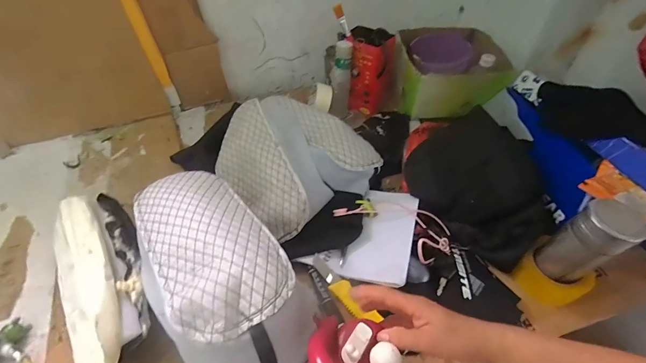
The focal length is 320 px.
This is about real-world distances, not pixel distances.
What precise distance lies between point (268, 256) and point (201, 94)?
0.682 meters

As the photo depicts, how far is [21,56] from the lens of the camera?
763 millimetres

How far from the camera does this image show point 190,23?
0.769 meters

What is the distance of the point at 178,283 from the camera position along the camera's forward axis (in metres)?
0.356

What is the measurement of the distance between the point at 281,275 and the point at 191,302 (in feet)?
0.307

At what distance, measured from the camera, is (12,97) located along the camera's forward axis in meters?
0.785

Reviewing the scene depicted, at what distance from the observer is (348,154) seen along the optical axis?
61.1cm

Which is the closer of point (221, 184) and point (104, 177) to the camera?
point (221, 184)

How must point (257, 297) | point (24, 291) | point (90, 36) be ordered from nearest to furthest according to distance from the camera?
point (257, 297)
point (24, 291)
point (90, 36)

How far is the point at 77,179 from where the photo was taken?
73.6cm

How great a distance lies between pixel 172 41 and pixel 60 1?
266 millimetres

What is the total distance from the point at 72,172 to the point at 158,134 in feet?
0.679

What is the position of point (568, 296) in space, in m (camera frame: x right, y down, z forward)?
(0.395, 0.184, 0.512)

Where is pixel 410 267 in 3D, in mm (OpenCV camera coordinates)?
(149, 146, 541)

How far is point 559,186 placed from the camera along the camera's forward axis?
0.601 m

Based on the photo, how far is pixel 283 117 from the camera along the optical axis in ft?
2.169

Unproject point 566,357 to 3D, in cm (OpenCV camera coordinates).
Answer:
(23.0, 16.7, 30.1)

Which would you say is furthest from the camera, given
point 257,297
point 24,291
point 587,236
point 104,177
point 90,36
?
point 90,36

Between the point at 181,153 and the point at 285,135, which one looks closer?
the point at 285,135

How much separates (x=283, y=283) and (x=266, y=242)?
60 mm

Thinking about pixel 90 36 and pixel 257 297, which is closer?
pixel 257 297

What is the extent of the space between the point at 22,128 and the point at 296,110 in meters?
0.724

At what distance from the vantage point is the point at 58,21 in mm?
768
